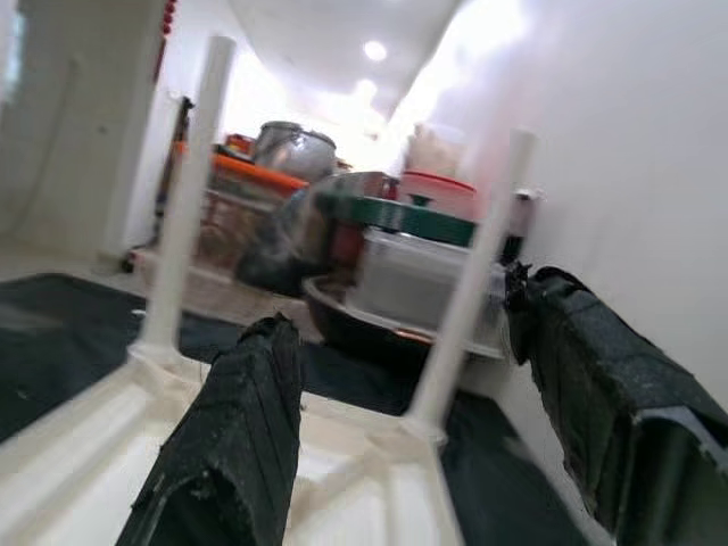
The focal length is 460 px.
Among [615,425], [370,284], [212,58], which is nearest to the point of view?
[615,425]

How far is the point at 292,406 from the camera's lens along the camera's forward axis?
0.303 feet

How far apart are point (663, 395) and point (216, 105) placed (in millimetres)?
462

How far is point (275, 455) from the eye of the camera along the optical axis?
0.080 metres

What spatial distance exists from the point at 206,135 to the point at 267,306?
0.473 metres

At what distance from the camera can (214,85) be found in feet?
1.403

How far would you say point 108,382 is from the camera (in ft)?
1.471

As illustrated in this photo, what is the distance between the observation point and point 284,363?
0.301ft

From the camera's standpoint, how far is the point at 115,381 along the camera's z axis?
45.5 cm

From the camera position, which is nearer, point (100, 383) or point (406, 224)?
point (100, 383)

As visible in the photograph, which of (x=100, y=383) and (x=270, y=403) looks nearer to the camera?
(x=270, y=403)

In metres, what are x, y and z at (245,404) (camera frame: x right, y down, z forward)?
(-0.018, 0.021, 0.071)

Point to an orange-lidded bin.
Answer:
(238, 171)

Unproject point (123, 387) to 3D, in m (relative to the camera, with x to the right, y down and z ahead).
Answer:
(-0.238, 0.118, 0.454)

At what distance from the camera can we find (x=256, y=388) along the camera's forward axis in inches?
3.00

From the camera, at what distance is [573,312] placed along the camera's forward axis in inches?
3.13

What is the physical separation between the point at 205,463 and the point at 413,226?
0.759 meters

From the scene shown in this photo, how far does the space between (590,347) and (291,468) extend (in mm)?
57
